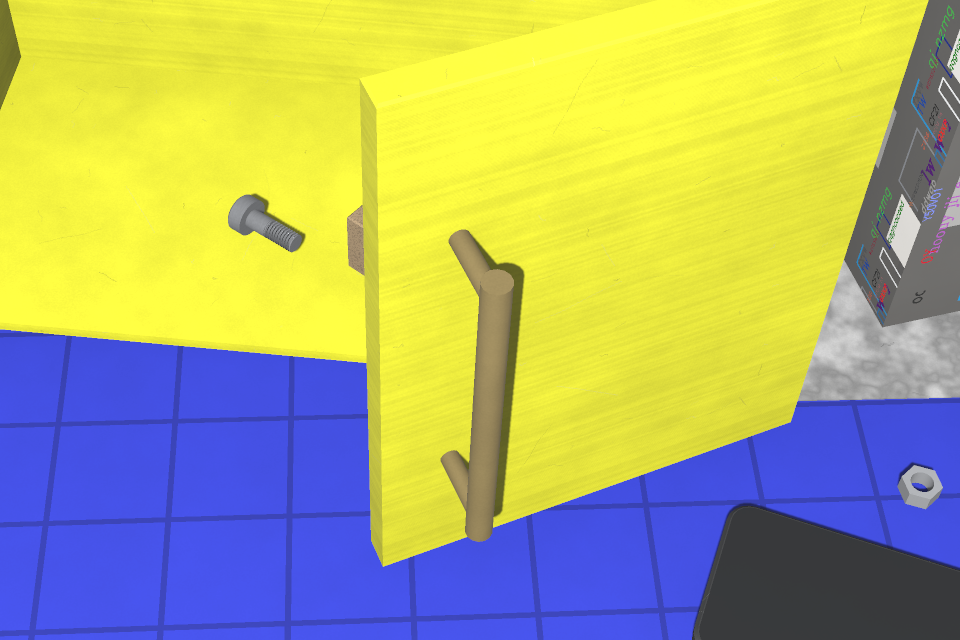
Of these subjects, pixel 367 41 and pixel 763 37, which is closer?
pixel 763 37

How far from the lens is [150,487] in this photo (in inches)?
28.00

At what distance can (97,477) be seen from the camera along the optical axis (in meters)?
0.71

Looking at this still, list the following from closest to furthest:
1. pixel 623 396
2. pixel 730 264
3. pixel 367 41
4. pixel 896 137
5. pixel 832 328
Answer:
pixel 730 264
pixel 623 396
pixel 896 137
pixel 832 328
pixel 367 41

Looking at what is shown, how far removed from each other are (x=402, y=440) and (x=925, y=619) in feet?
0.78

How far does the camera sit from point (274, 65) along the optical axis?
862 millimetres

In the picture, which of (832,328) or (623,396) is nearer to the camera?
(623,396)

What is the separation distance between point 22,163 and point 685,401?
0.37 meters

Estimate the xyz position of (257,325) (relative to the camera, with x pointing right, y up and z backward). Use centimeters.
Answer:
(-10.5, -0.3, -76.3)

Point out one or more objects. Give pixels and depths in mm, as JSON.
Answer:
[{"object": "bolt", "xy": [257, 221], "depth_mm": 786}]

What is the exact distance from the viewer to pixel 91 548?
69.1cm

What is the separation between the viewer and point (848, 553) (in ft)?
2.28

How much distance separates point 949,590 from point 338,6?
412 mm

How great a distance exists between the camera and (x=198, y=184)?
81.9 cm

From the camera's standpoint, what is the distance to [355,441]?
0.73 metres

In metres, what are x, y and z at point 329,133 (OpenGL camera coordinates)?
(-0.079, 0.098, -0.845)

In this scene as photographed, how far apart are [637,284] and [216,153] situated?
308mm

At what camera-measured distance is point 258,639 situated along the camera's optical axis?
66.7 centimetres
